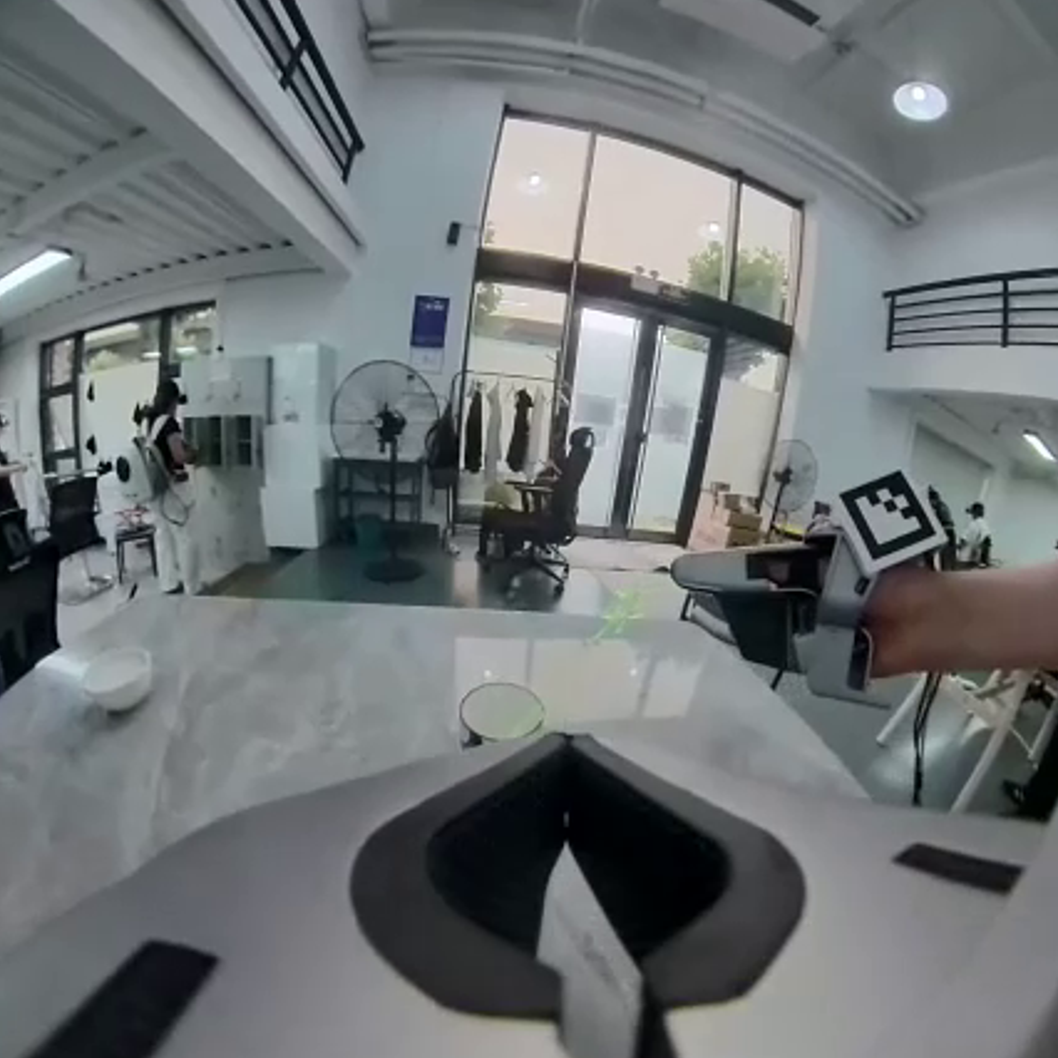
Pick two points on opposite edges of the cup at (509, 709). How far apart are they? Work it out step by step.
Real size ≈ 8.0 cm
Opposite edges: (459, 717), (543, 705)
Size in the image = √((543 − 459)² + (717 − 705)²) = 85 px
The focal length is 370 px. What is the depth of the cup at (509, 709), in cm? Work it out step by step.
Distance from the camera = focal length × real size / size in the image = 370 × 8.0 / 85 = 34.8 cm
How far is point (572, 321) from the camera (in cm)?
324.7
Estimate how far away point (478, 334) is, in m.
3.145
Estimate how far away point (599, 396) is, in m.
3.562
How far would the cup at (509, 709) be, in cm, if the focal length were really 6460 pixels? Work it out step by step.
Distance from the camera = focal length × real size / size in the image = 6460 × 8.0 / 85 = 608.0 cm
